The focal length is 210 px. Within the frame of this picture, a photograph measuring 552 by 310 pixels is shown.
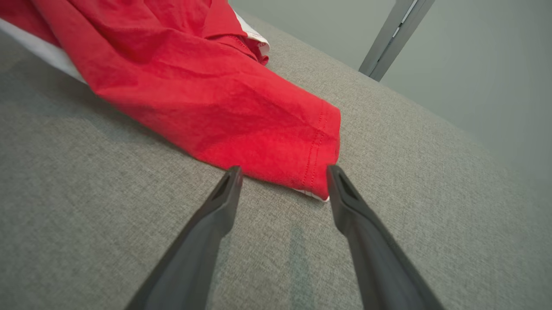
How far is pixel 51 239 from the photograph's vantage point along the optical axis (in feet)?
0.334

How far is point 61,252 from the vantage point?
10.0 cm

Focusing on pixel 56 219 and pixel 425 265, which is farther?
pixel 425 265

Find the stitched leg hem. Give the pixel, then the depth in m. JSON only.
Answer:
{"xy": [319, 147], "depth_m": 0.147}

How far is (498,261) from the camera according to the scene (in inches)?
6.23

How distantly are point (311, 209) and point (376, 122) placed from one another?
0.454ft

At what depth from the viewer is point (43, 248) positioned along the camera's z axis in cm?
9.9

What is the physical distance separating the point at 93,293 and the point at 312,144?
0.143 metres

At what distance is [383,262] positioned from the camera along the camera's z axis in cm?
6.1

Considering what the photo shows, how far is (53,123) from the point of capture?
135 mm

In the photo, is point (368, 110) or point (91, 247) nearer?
point (91, 247)

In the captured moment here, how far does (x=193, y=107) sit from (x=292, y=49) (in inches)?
8.22

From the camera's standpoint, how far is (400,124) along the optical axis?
0.786 feet

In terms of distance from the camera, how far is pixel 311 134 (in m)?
0.147

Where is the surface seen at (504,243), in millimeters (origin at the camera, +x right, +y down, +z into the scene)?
(198, 78, 172)

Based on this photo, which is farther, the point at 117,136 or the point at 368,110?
the point at 368,110

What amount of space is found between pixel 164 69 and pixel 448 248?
9.42 inches

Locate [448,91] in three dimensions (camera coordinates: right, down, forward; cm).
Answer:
(41.3, -14.9, 49.5)
